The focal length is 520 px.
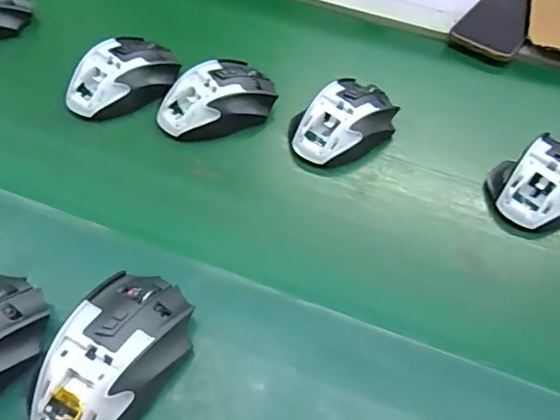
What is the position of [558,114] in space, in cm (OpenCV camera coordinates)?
(37.1, -12.7, 68.6)

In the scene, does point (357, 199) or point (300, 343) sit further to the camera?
point (357, 199)

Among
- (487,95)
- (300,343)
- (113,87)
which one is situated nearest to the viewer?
(300,343)

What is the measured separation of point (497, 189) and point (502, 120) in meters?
0.321

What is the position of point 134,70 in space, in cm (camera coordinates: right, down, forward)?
(-13.8, -13.2, 49.0)

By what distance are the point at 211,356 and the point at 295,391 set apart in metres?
0.060

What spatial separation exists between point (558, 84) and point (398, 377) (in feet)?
1.706

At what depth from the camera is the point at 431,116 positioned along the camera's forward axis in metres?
0.779

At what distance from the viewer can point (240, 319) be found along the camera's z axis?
14.09 inches

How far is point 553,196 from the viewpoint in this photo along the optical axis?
436mm

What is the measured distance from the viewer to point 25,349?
1.067 feet

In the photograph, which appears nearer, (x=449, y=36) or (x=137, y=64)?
(x=137, y=64)

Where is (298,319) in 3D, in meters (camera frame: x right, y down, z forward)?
(0.013, 0.077, 0.362)

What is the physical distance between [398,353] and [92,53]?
0.385 meters

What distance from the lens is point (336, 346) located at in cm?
35.2

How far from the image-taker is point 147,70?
49.6 centimetres

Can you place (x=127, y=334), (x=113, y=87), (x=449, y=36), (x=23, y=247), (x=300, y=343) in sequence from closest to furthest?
(x=127, y=334) → (x=300, y=343) → (x=23, y=247) → (x=113, y=87) → (x=449, y=36)

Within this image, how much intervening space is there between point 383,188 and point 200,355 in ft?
0.716

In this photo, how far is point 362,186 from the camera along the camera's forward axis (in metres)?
0.460

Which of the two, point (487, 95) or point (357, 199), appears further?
point (487, 95)

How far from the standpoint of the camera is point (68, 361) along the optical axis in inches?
12.03

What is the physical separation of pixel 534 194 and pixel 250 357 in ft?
0.932

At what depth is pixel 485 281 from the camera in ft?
1.374
